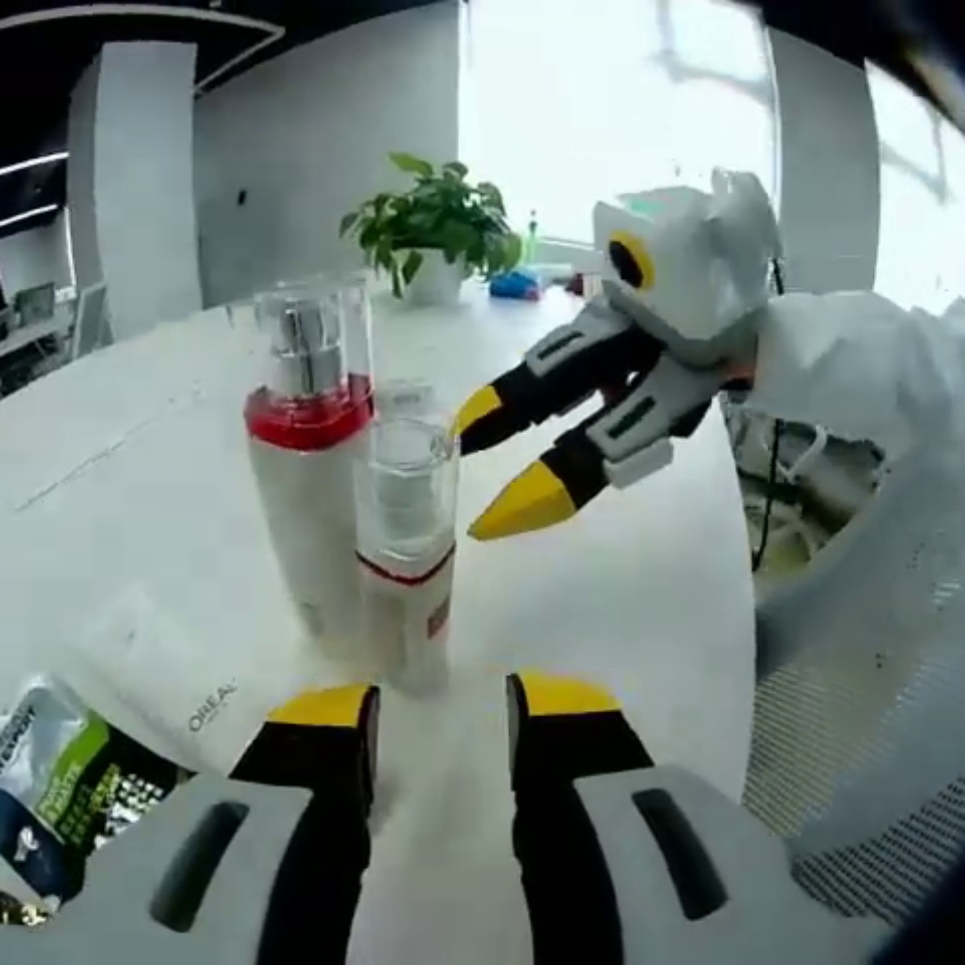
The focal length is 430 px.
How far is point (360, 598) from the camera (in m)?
0.165
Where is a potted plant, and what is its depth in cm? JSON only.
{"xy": [439, 232], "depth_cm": 74.5}
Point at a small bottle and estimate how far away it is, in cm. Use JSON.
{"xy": [407, 467], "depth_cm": 11.8}
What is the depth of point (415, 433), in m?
0.131
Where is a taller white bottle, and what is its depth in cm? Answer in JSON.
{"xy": [308, 413], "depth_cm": 12.6}
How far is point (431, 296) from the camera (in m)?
0.859
